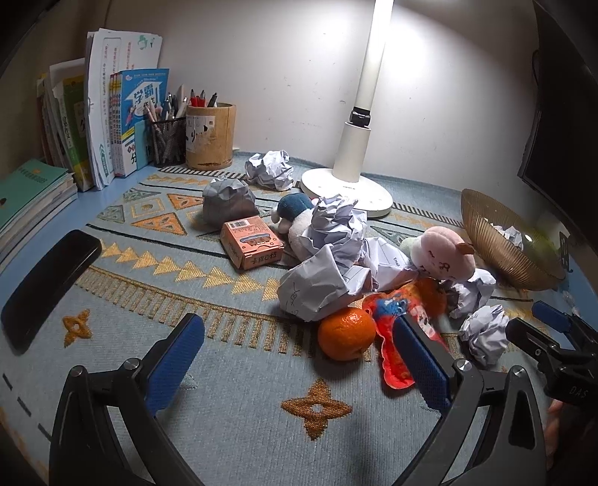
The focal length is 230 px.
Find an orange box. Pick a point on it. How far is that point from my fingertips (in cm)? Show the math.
Where the fingertips would meet: at (295, 309), depth ≈ 13.1 cm
Orange box: at (247, 240), depth ≈ 20.9 cm
Ahead = object depth - fingertip depth = 20.9 - 13.1 = 7.8 cm
Right of the fingertips ≈ -4.4 cm
Down from the fingertips ≈ -4.3 cm
Straight-line distance = sqrt(ahead^2 + right^2 + down^2) = sqrt(7.8^2 + (-4.4)^2 + (-4.3)^2) = 9.9 cm
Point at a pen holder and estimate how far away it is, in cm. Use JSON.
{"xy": [210, 127], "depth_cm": 33.1}
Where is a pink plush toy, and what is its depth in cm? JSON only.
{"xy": [439, 252], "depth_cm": 14.7}
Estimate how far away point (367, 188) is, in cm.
37.1
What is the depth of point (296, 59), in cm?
32.0
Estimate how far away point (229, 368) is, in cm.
13.4
